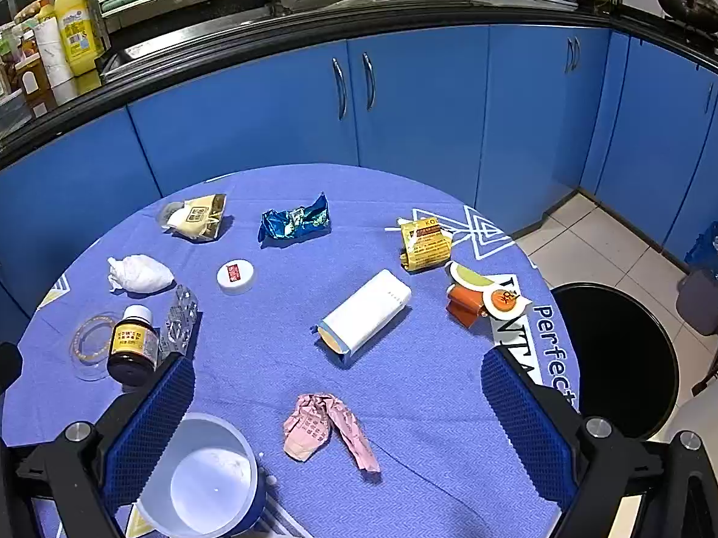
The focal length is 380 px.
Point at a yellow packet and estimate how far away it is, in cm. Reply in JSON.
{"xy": [424, 243], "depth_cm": 34.8}
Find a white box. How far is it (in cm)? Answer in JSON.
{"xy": [367, 315], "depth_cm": 29.3}
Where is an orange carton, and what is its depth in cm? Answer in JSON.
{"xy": [477, 300], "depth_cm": 28.1}
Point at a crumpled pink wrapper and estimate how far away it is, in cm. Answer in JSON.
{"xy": [313, 422], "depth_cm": 24.0}
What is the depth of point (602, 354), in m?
0.419
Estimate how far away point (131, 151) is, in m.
0.504
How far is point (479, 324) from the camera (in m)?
0.304
